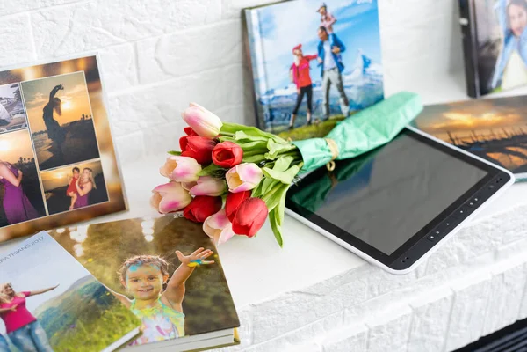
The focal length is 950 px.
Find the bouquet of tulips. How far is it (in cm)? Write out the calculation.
Pixel: (259, 166)
Edges: (151, 201), (420, 111)
Apparent span = √((420 - 151)² + (201 - 111)²) = 284 px
Physical span ≈ 36.9 cm
Depth = focal length · physical span / apparent span = 950 · 36.9 / 284 = 123.4 cm
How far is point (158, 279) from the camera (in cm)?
116.1
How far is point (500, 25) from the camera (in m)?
1.573
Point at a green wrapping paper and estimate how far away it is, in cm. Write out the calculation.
Pixel: (362, 130)
Edges: (303, 160), (420, 101)
Apparent span = √((420 - 303)² + (160 - 101)²) = 131 px
Physical span ≈ 19.9 cm
Depth = focal length · physical span / apparent span = 950 · 19.9 / 131 = 144.3 cm
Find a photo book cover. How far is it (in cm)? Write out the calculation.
Pixel: (159, 275)
Edges: (57, 229), (238, 326)
Apparent span = √((238 - 57)² + (326 - 229)²) = 205 px
Physical span ≈ 25.3 cm
Depth = focal length · physical span / apparent span = 950 · 25.3 / 205 = 117.2 cm
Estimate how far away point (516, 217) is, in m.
1.358
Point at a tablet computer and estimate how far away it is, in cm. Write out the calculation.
Pixel: (396, 198)
Edges: (289, 214), (512, 177)
Apparent span = √((512 - 289)² + (214 - 177)²) = 226 px
Physical span ≈ 31.5 cm
Depth = focal length · physical span / apparent span = 950 · 31.5 / 226 = 132.4 cm
